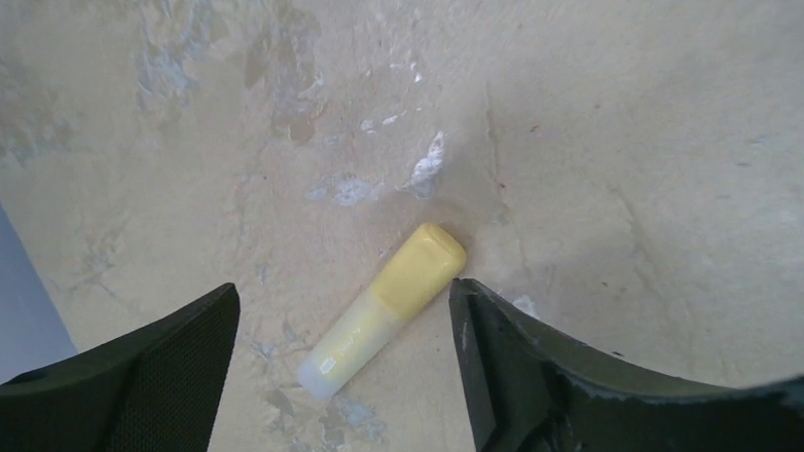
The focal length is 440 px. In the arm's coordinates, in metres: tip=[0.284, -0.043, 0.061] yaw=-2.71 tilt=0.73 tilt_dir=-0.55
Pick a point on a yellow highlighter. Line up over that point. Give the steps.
Yellow highlighter: at (427, 262)
Where the gripper would land: (396, 253)
Error right in the image ≈ 0.014 m
Error up in the image ≈ -0.001 m
Image right, in the arm's axes = (cos(yaw), sin(yaw)) = (cos(-2.71), sin(-2.71)) = (-0.908, -0.418)
Image up, in the arm's axes = (-sin(yaw), cos(yaw)) = (0.418, -0.908)
Move = error right · image right + error up · image up = 0.014 · (-0.908, -0.418) + (-0.001) · (0.418, -0.908) = (-0.013, -0.005) m
Goal = tip + move = (0.284, -0.043) + (-0.013, -0.005) = (0.271, -0.048) m
Distance to move = √((-0.013)² + (-0.005)²) = 0.014 m
Already lined up (within 0.02 m)? 0.014 < 0.02, so yes
